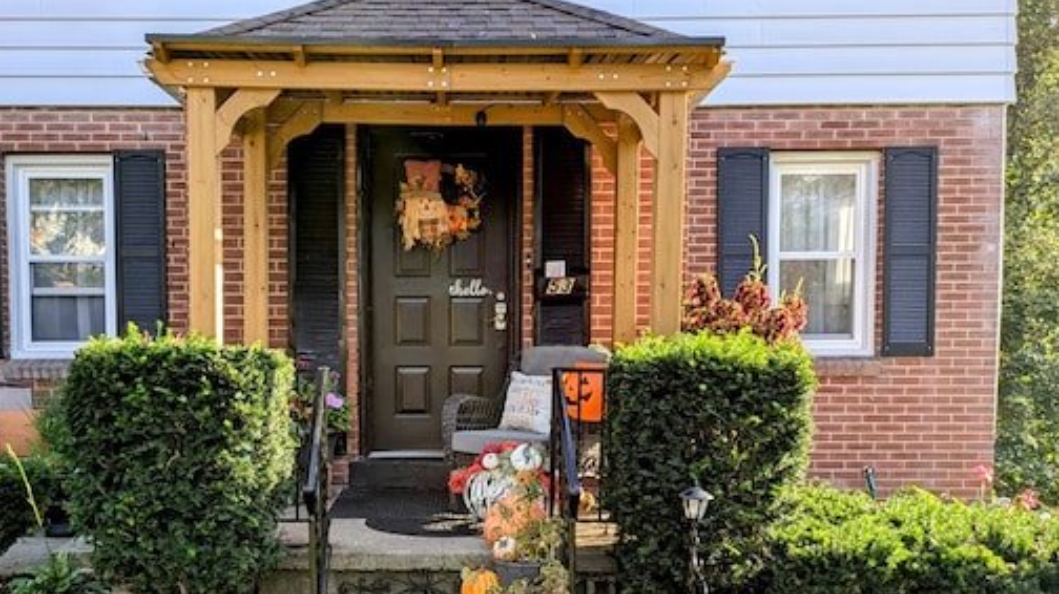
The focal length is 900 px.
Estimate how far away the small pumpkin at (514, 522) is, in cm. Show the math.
Endpoints: (483, 537), (541, 498)
True size ≈ 30.9 cm
Size in pixels = √((541 - 483)² + (537 - 498)²) = 70 px
Distance from the camera = focal length × true size / size in pixels = 900 × 30.9 / 70 = 397.3 cm
